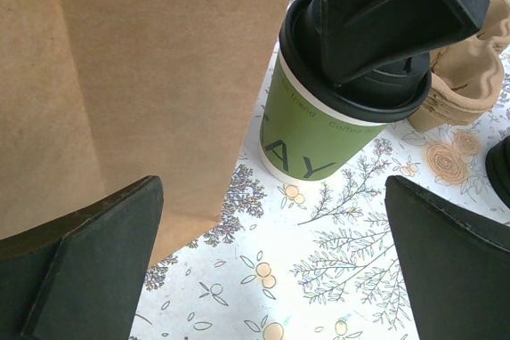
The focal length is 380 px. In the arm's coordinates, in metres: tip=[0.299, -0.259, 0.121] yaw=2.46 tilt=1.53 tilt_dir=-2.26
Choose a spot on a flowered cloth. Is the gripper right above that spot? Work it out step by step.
Flowered cloth: pixel (287, 275)
Going straight down, the gripper lands at: (224, 268)
Error right in the image ≈ 0.041 m
Error up in the image ≈ 0.000 m
Image right, in the arm's axes = (cos(yaw), sin(yaw)) = (cos(2.46), sin(2.46)) = (-0.777, 0.630)
Image up, in the arm's axes = (-sin(yaw), cos(yaw)) = (-0.630, -0.777)
Move = error right * image right + error up * image up = 0.041 * (-0.777, 0.630) + 0.000 * (-0.630, -0.777) = (-0.032, 0.026) m
New position = tip + move = (0.299, -0.259) + (-0.032, 0.026) = (0.267, -0.233) m
Length of the move = sqrt((-0.032)^2 + 0.026^2) = 0.041 m
Lined up (within 0.02 m)? 0.041 >= 0.02, so no
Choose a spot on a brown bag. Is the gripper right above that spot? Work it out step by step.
Brown bag: pixel (91, 21)
Going straight down, the gripper lands at: (224, 268)
Error right in the image ≈ -0.064 m
Error up in the image ≈ 0.006 m
Image right, in the arm's axes = (cos(yaw), sin(yaw)) = (cos(2.46), sin(2.46)) = (-0.777, 0.630)
Image up, in the arm's axes = (-sin(yaw), cos(yaw)) = (-0.630, -0.777)
Move = error right * image right + error up * image up = -0.064 * (-0.777, 0.630) + 0.006 * (-0.630, -0.777) = (0.046, -0.045) m
New position = tip + move = (0.299, -0.259) + (0.046, -0.045) = (0.345, -0.304) m
Length of the move = sqrt(0.046^2 + (-0.045)^2) = 0.064 m
Lined up (within 0.02 m)? 0.064 >= 0.02, so no
